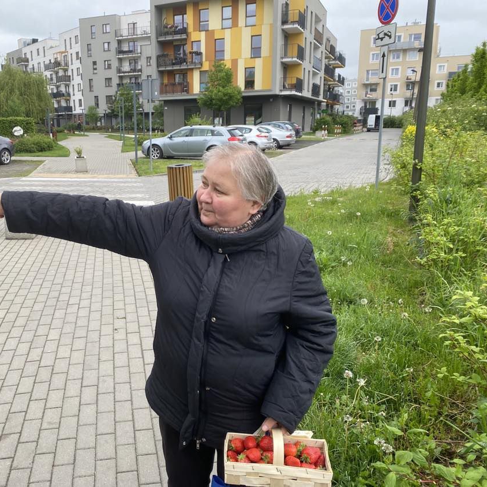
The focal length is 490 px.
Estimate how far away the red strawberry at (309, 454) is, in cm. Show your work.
Edge pixels: (300, 455), (321, 455)
Physical size ≈ 7.7 cm
Size in the image = 321 − 300 = 21 px
Distance = focal length × physical size ÷ size in the image = 490 × 7.7 ÷ 21 = 179.7 cm
